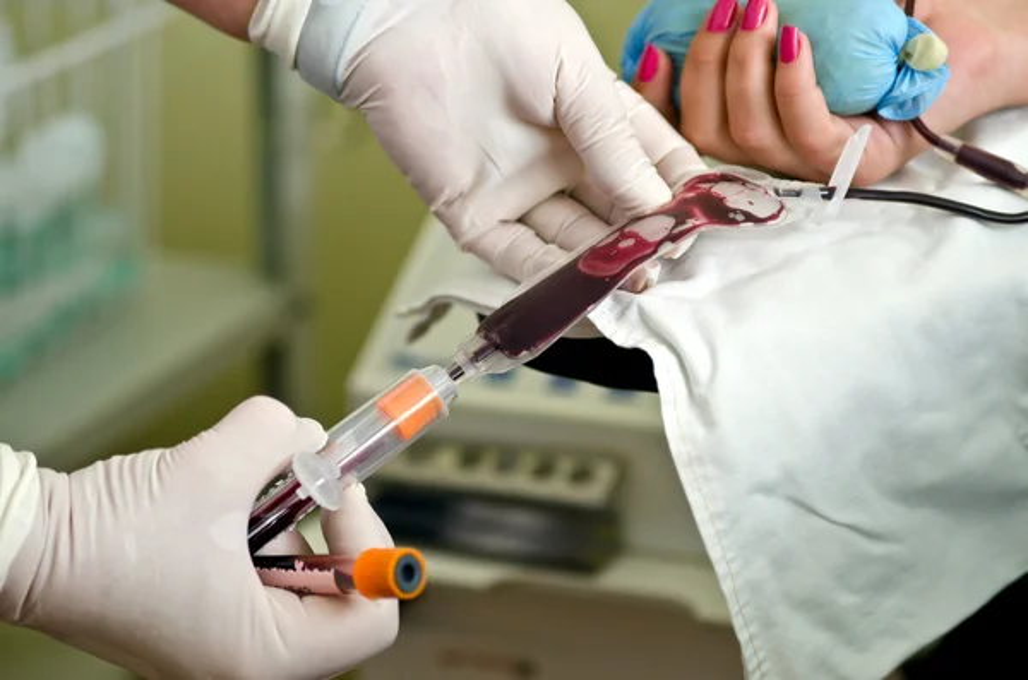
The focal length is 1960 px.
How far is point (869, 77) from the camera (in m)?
0.66
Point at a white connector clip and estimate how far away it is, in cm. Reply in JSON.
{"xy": [845, 172], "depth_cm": 63.9}
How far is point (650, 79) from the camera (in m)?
0.71
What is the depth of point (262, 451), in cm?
59.4
